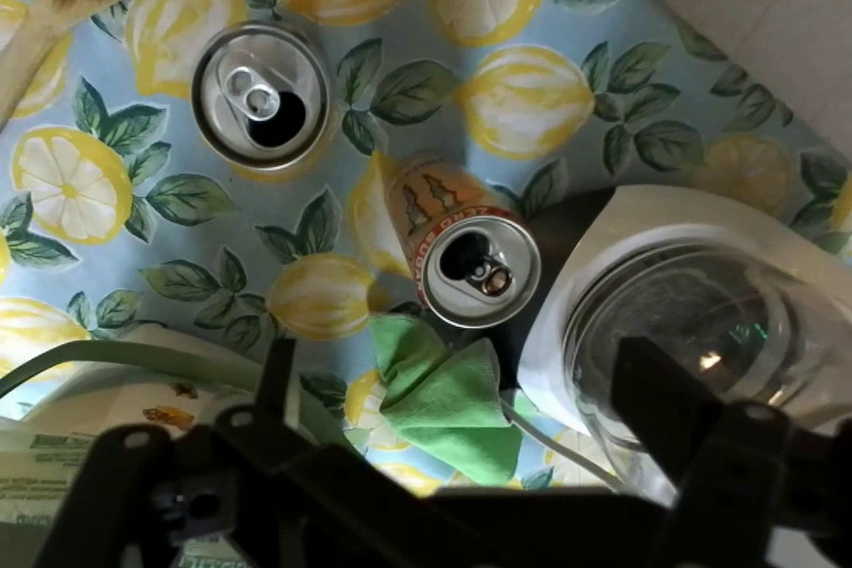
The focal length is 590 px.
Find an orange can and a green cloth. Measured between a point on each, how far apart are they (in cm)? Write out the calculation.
Orange can: pixel (467, 241), depth ≈ 26.4 cm
Green cloth: pixel (438, 408), depth ≈ 42.2 cm
Difference across the image ≈ 10.8 cm
Depth difference = 42.2 - 26.4 = 15.8 cm
Straight-line distance = √(difference across the image² + depth difference²) = √(10.8² + 15.8²) = 19.1 cm
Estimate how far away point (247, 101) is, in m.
0.228
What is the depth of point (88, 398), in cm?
32.3
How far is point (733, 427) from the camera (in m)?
0.110
